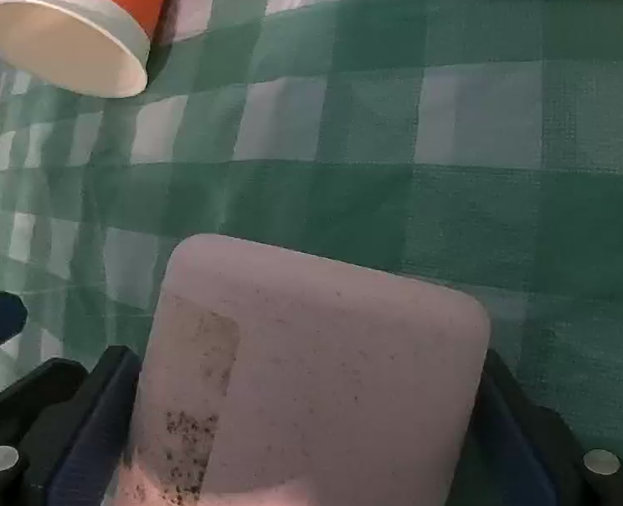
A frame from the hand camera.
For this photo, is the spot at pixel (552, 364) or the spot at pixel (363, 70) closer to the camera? The spot at pixel (552, 364).
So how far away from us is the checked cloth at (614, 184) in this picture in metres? Approx. 0.106 m.
